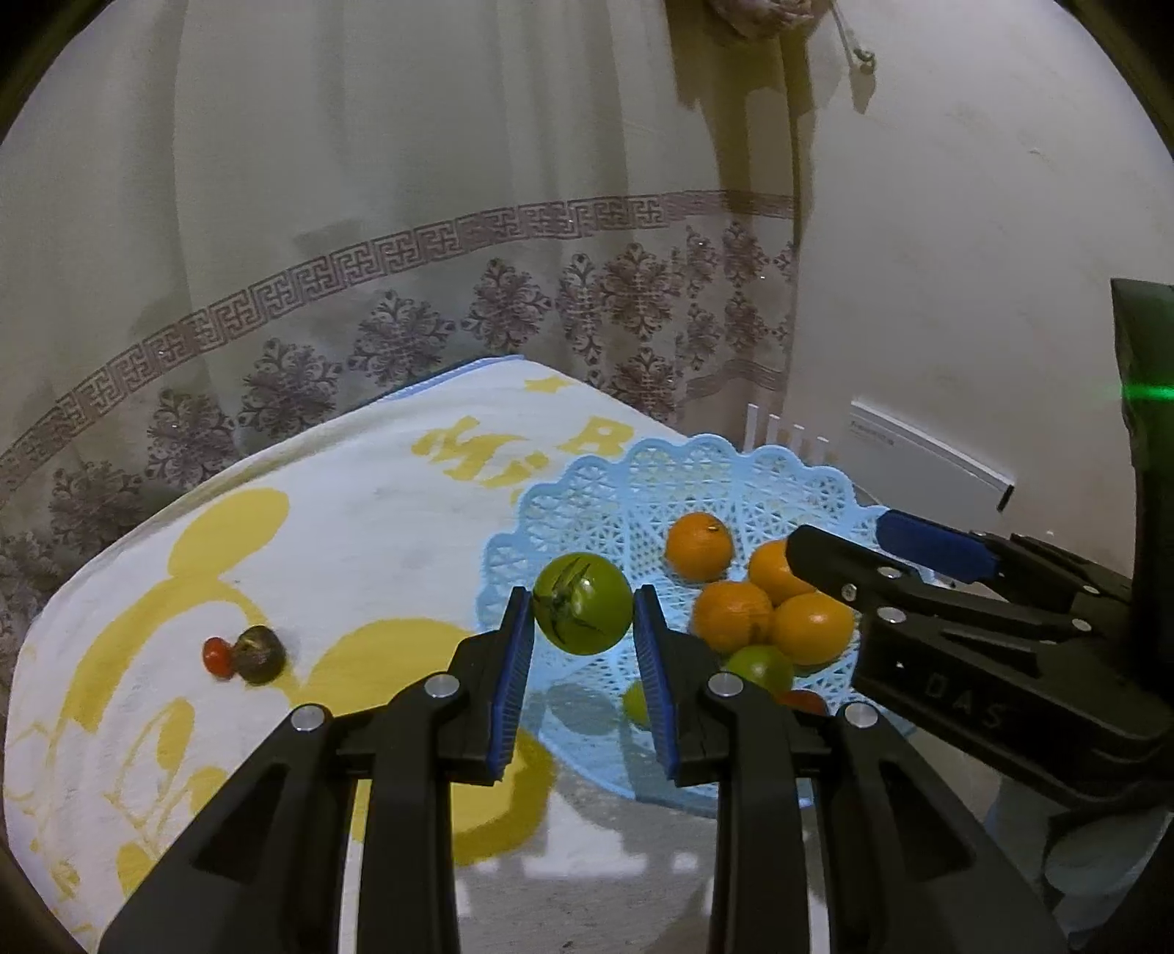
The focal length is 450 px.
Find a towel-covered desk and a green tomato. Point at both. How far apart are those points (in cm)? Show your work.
Towel-covered desk: at (330, 514), depth ≈ 33.0 cm
Green tomato: at (582, 602), depth ≈ 11.4 cm
Offset in the image plane ≈ 20.8 cm
Depth offset = 33.0 - 11.4 = 21.6 cm
Total distance = √(offset in the image plane² + depth offset²) = √(20.8² + 21.6²) = 30.0 cm
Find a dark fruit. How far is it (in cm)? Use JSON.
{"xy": [261, 652], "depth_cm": 20.9}
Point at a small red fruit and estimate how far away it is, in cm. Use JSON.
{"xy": [217, 657], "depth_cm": 20.4}
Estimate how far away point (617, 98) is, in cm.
43.0
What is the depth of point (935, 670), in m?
0.07
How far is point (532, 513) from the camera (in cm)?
23.4
